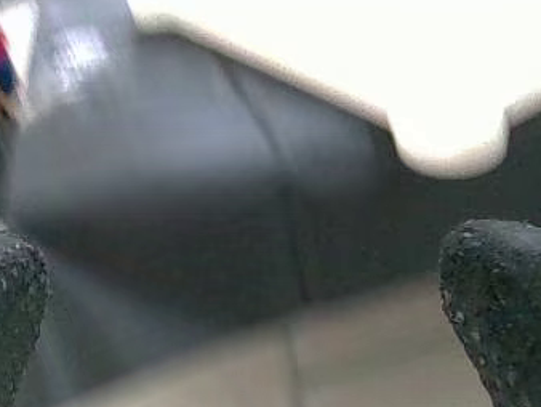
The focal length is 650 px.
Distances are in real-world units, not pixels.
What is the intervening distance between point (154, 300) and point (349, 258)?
114 millimetres

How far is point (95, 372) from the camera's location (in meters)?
0.356

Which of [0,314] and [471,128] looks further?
[471,128]

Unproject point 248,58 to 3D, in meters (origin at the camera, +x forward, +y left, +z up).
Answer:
(0.435, 0.015, 0.097)

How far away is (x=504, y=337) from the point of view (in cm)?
8.6

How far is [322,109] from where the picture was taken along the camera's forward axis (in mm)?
378

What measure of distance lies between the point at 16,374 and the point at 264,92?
333 millimetres

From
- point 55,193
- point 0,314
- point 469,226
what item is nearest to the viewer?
point 0,314

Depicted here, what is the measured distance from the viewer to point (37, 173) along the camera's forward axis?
14.08 inches

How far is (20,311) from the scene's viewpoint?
85 millimetres

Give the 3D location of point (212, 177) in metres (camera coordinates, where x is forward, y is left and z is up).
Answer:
(0.354, 0.033, 0.014)

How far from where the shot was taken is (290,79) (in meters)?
0.407

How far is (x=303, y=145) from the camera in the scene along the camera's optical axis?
0.362 meters

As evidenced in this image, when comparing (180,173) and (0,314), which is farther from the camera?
(180,173)

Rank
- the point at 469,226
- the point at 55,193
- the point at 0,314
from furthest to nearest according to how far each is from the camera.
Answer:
the point at 55,193 > the point at 469,226 > the point at 0,314

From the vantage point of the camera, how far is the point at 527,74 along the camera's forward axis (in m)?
0.367

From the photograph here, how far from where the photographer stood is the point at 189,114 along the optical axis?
0.393m

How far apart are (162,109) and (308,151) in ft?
0.332

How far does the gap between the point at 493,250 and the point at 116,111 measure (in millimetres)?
343

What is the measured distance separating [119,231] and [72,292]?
0.139 feet

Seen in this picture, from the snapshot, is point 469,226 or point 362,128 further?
point 362,128

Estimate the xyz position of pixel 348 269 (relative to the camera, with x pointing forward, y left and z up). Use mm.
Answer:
(379, -44, -38)

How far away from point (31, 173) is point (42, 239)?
43 mm
